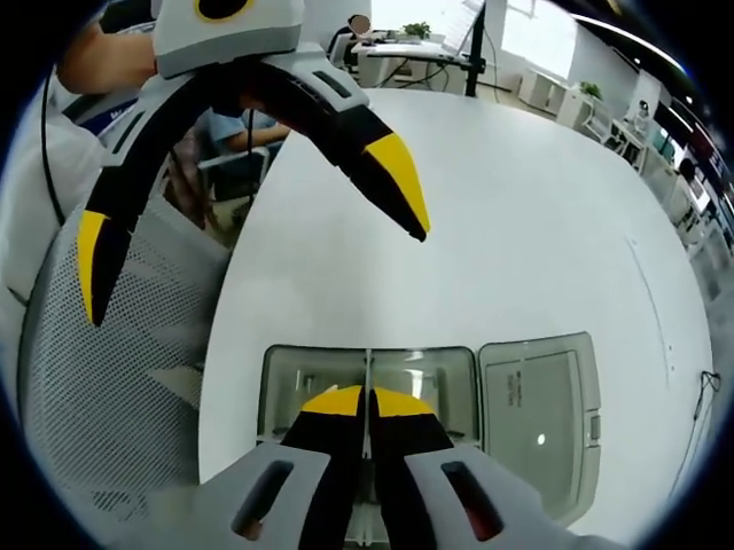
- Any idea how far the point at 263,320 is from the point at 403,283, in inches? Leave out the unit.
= 4.6
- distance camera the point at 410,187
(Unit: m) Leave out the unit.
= 0.097
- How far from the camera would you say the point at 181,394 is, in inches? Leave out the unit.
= 6.0
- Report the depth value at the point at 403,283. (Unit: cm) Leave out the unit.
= 19.2
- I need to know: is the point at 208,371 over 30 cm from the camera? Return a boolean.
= false
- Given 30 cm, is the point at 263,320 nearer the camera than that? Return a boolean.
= true
